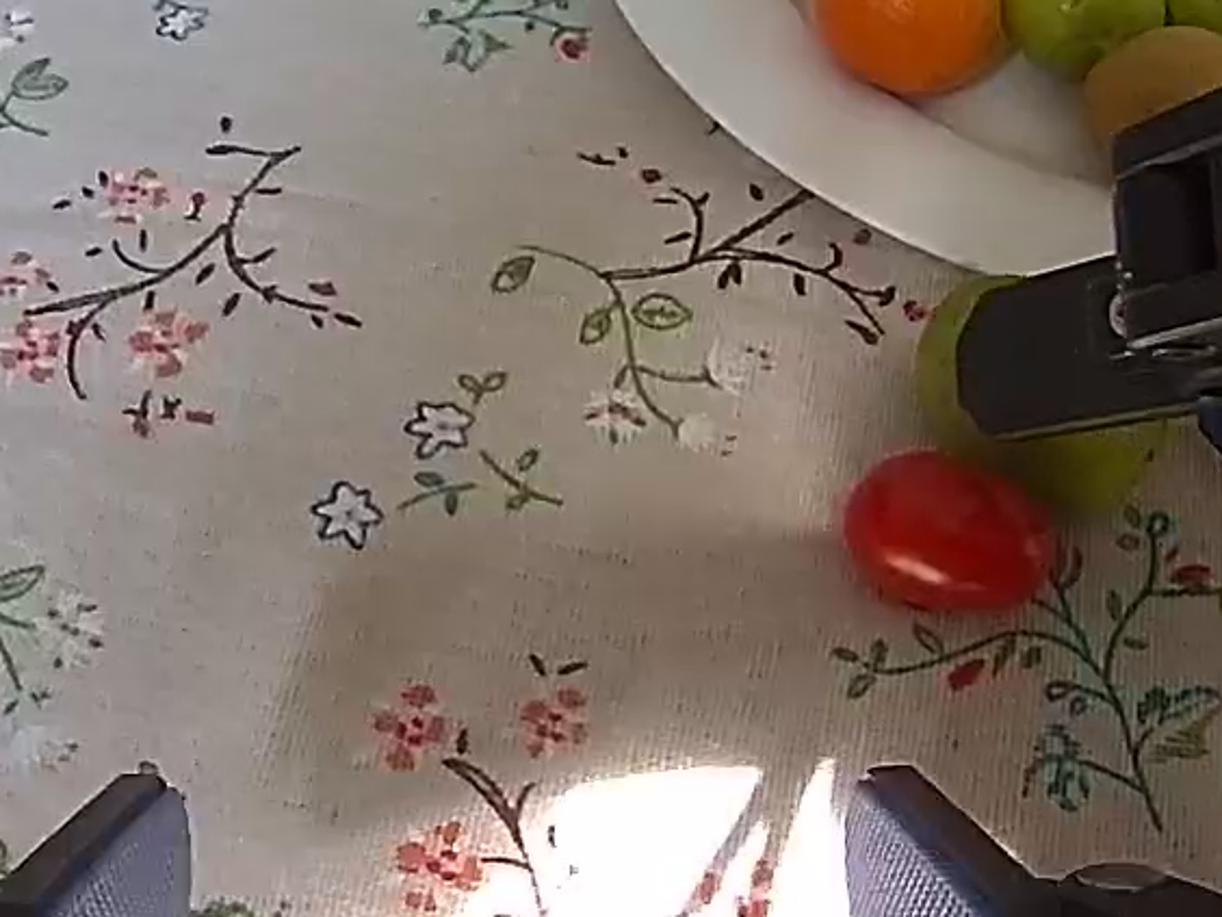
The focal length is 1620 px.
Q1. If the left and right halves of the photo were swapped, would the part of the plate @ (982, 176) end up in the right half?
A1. no

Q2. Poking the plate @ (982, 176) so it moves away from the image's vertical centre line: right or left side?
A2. left

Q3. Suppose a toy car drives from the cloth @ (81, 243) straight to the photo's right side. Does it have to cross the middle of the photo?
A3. yes

